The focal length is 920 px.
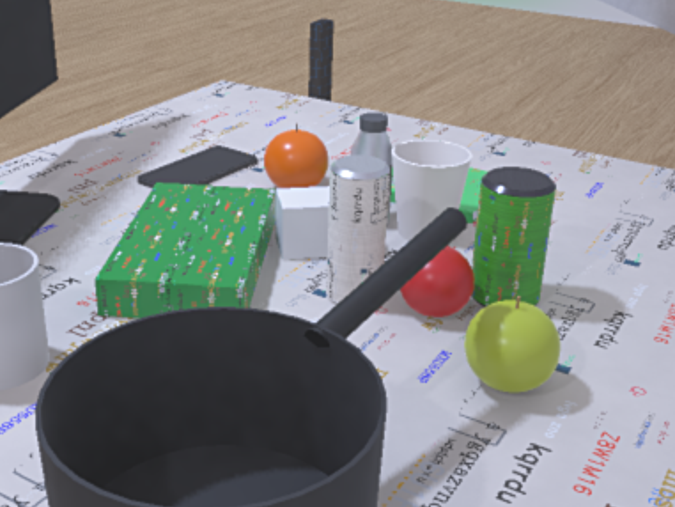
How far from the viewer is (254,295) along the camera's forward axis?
0.873 metres

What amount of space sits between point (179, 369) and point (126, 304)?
0.209 meters

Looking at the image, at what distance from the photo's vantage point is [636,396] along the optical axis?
0.747m

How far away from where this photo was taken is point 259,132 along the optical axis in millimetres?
1297

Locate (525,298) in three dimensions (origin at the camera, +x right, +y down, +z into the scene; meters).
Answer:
(0.171, 0.041, 0.852)

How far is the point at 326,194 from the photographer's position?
95.0 cm

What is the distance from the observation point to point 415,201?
96.1 centimetres

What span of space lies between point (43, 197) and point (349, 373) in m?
0.583

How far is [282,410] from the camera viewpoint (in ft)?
2.111

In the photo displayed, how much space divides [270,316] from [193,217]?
0.344 metres

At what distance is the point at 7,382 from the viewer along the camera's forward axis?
719 mm

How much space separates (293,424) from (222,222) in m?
0.330

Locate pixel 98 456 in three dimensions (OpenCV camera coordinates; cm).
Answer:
(-15.8, 13.4, 60.7)

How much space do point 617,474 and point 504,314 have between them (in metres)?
0.141

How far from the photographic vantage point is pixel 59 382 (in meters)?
0.548

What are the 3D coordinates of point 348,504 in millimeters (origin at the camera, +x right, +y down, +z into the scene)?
(5, 132, 488)

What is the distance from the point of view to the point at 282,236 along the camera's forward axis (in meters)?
0.929
